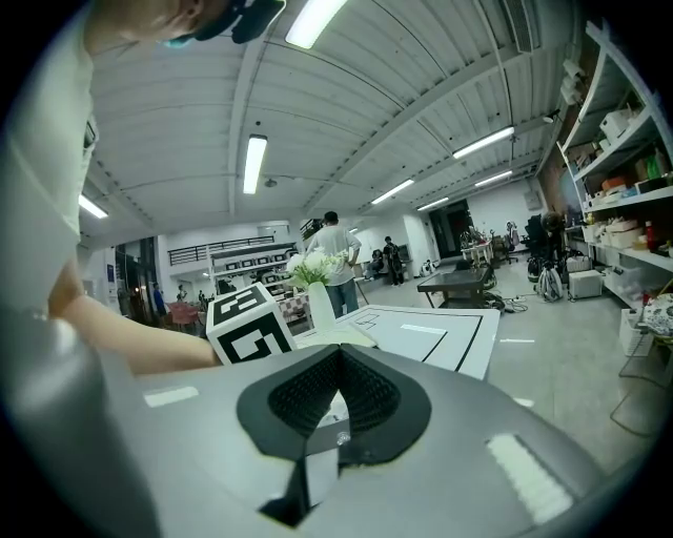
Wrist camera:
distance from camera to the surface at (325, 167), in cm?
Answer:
259 centimeters
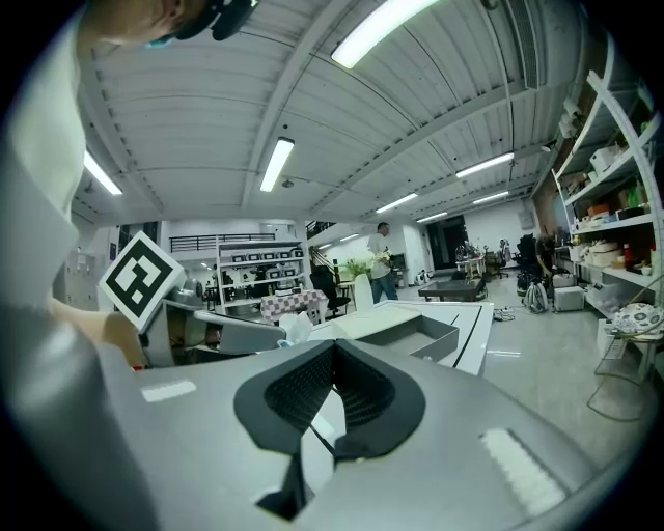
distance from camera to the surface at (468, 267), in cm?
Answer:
313 centimeters
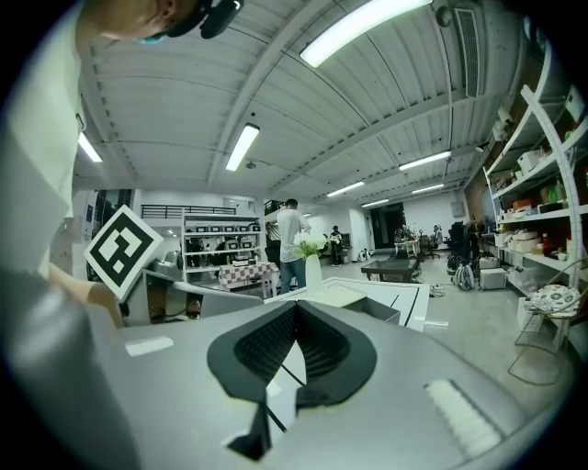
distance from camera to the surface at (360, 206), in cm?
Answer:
503 centimeters
